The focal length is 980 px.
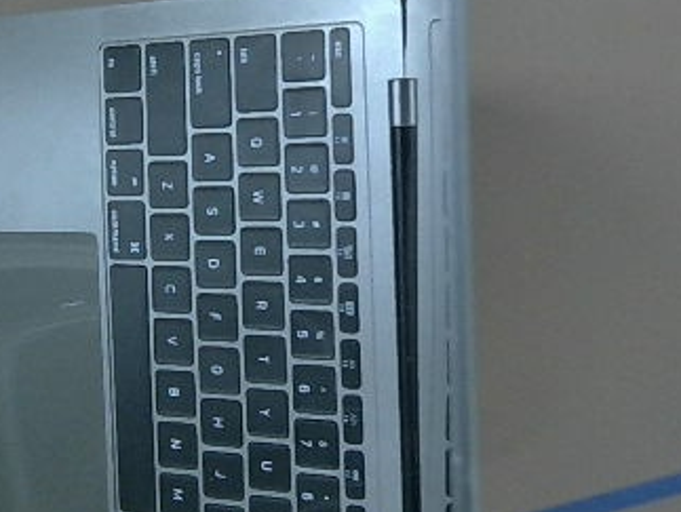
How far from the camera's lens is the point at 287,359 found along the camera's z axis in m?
0.324

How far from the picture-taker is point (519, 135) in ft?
1.395

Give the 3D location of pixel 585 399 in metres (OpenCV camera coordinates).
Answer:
(0.111, 0.065, 0.441)

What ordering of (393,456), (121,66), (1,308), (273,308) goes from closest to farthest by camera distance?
(393,456)
(273,308)
(121,66)
(1,308)

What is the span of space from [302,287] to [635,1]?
0.209 metres

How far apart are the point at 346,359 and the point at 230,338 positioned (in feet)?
0.149

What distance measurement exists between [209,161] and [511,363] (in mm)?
180

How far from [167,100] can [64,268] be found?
7.7 centimetres

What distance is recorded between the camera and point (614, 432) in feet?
1.454

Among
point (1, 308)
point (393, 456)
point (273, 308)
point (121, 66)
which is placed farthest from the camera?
point (1, 308)

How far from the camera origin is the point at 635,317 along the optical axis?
435 millimetres

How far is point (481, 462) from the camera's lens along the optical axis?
446mm

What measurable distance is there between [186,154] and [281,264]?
0.053 m

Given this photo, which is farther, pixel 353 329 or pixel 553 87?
pixel 553 87

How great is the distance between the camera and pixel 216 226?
1.098ft

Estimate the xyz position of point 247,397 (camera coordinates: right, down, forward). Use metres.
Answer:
(-0.031, 0.047, 0.332)

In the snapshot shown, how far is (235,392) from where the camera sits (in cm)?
33.5

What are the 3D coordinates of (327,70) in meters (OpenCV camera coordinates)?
(-0.004, -0.059, 0.307)

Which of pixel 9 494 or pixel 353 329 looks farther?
pixel 9 494

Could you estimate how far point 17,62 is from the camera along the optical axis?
1.212 ft

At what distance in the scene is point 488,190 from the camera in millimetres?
429

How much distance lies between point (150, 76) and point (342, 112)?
0.077 m

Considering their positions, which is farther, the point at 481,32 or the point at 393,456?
the point at 481,32
